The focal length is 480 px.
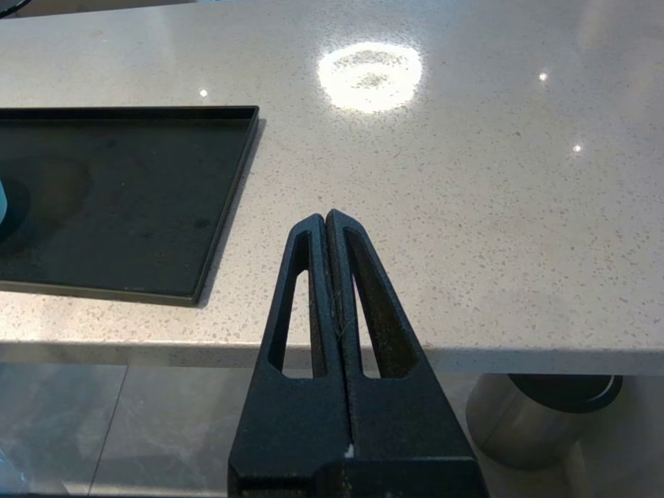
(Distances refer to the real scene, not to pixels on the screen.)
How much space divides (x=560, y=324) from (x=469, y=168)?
16.5 cm

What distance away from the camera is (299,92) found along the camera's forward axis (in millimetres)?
531

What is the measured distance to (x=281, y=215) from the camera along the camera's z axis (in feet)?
1.336

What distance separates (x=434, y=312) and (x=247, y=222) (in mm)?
172

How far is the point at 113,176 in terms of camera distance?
17.51 inches

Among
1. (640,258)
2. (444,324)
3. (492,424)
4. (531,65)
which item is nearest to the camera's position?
(444,324)

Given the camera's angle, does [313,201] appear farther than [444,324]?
Yes

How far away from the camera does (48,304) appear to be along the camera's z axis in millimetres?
355

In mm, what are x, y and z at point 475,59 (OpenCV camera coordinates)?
(162, -216, 554)

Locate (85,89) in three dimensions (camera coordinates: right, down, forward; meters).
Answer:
(-0.307, -0.199, 0.559)

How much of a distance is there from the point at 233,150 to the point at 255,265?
14.6 centimetres

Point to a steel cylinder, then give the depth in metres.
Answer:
(540,415), 0.851 metres

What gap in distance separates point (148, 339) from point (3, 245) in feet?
0.604

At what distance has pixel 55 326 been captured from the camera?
34.2 cm

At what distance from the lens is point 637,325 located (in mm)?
327

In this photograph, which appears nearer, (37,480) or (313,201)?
(313,201)

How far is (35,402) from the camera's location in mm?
1124

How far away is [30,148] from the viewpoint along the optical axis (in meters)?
0.480
